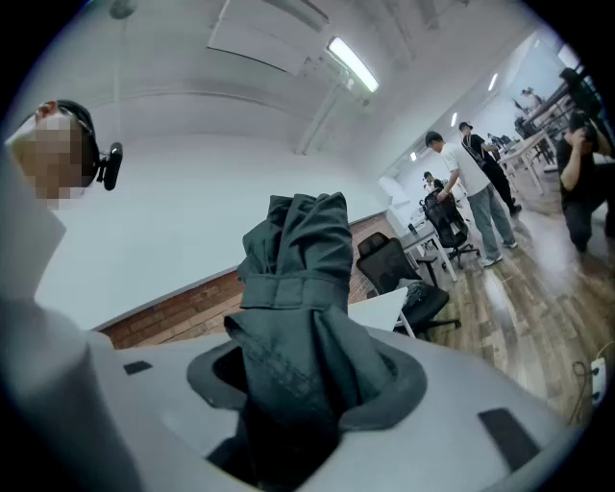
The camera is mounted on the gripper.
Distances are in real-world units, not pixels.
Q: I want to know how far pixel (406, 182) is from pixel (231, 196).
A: 5.13 meters
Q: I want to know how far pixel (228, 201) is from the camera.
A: 0.98 meters
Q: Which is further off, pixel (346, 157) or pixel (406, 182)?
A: Pixel (406, 182)
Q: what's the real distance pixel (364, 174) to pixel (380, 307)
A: 3.19 meters
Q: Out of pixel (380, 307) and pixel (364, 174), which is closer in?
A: Pixel (380, 307)
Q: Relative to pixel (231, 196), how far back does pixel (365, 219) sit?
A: 1.26 meters
